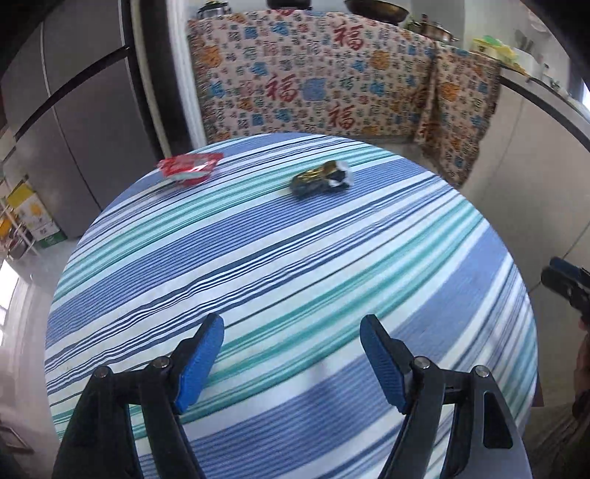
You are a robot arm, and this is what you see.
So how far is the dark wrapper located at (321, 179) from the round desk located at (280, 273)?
0.132 meters
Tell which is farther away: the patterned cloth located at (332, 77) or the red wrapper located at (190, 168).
the patterned cloth
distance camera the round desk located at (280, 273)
0.205 meters
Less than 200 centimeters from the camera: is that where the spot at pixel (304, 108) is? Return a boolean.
true
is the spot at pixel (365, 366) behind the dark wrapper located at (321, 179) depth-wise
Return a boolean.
false
